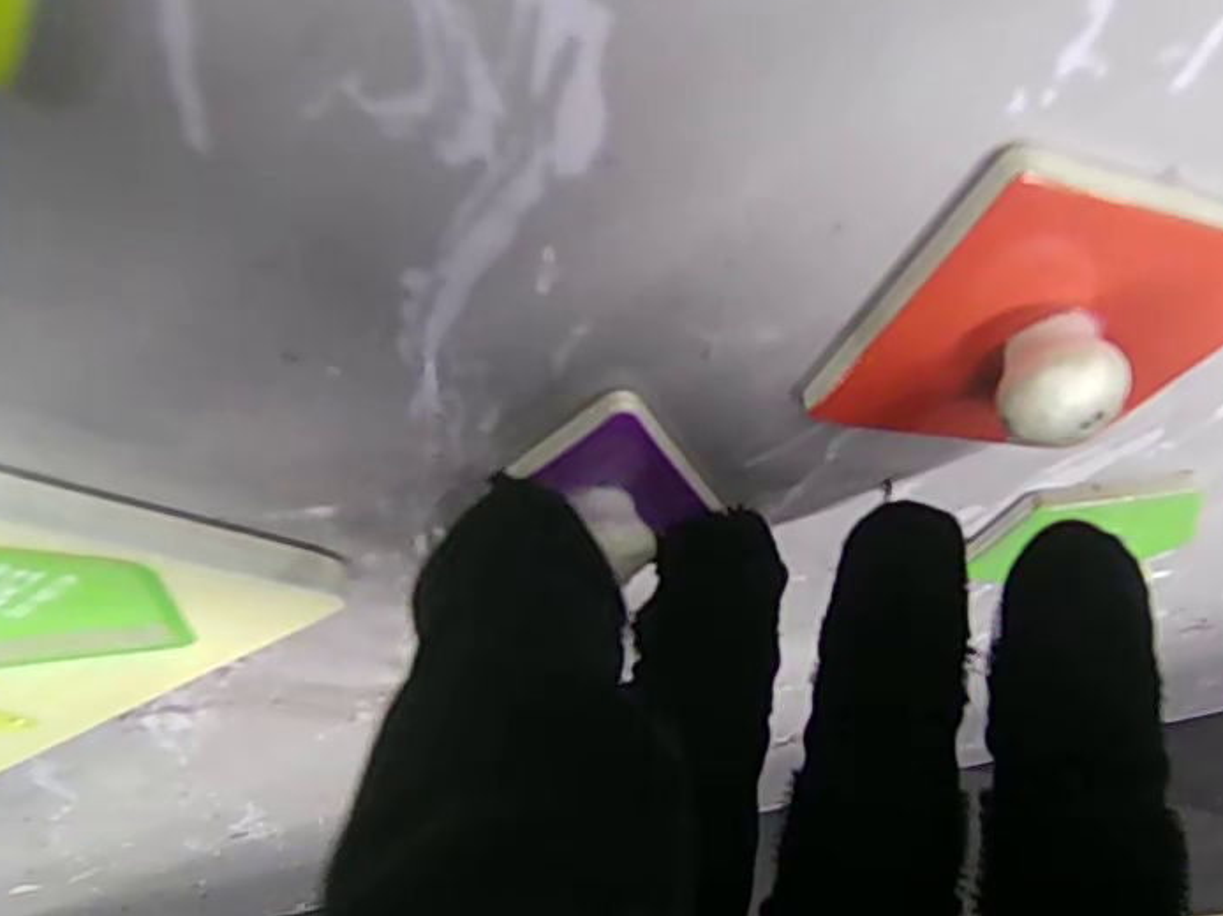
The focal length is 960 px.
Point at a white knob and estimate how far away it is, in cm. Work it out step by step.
Position in the image: (1067, 374)
Endpoints: (1036, 325), (1087, 437)
Span in the image = sqrt((1087 - 1036)**2 + (437 - 325)**2) = 123 px
Actual span ~ 1.3 cm
Depth = focal length * actual span / span in the image = 960 * 1.3 / 123 = 10.1 cm
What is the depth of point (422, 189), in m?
0.08
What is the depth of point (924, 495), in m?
0.14
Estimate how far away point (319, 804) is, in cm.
29.4
